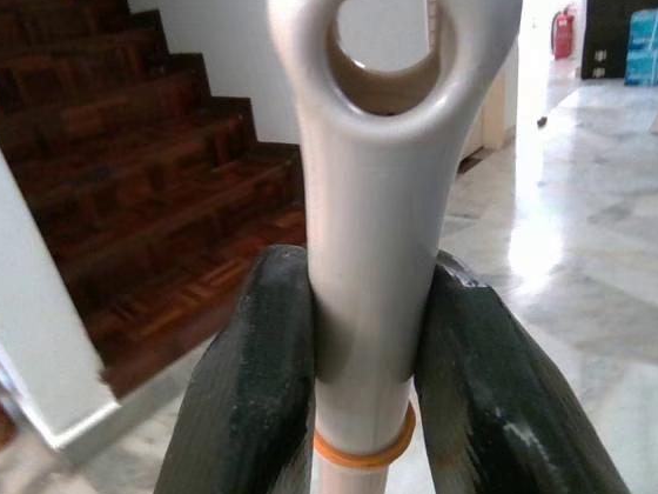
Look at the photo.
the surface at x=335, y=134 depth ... 6 centimeters
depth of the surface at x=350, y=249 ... 7 centimeters
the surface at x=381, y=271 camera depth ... 7 centimeters
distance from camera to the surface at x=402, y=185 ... 6 centimeters
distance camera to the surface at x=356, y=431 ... 10 centimeters
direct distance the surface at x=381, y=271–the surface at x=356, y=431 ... 4 centimeters
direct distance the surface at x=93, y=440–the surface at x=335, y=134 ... 118 centimeters
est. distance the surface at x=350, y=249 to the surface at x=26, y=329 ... 102 centimeters
